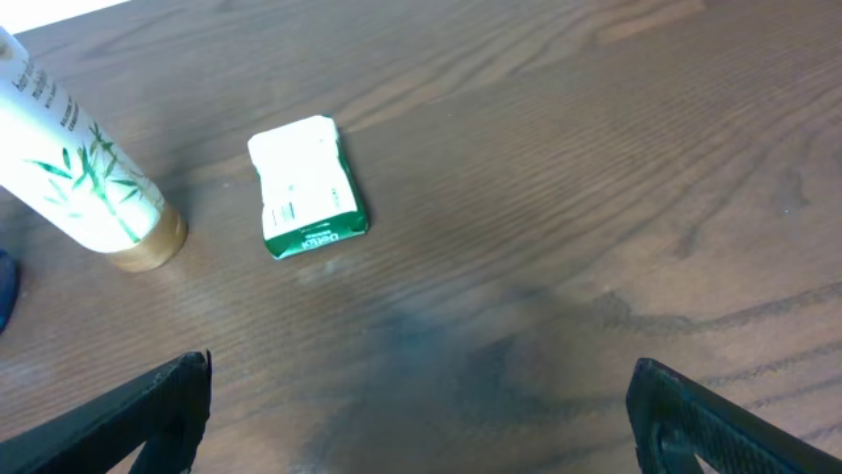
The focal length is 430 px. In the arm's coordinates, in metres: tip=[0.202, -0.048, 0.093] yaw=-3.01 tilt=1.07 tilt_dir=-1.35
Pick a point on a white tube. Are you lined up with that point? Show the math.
White tube: at (73, 173)
Spot straight below the gripper: (453, 466)
Offset right in the image ~ -0.165 m
Offset up in the image ~ 0.109 m
Image right, in the arm's axes = (cos(yaw), sin(yaw)) = (cos(-3.01), sin(-3.01)) = (-0.991, -0.131)
Image up, in the arm's axes = (-sin(yaw), cos(yaw)) = (0.131, -0.991)
Move = offset right * image right + offset up * image up = -0.165 * (-0.991, -0.131) + 0.109 * (0.131, -0.991) = (0.178, -0.086) m
Target = tip + move = (0.202, -0.048) + (0.178, -0.086) = (0.380, -0.134) m
Distance to move = sqrt(0.178**2 + (-0.086)**2) = 0.198 m
Lined up (within 0.02 m)? 0.198 >= 0.02, so no
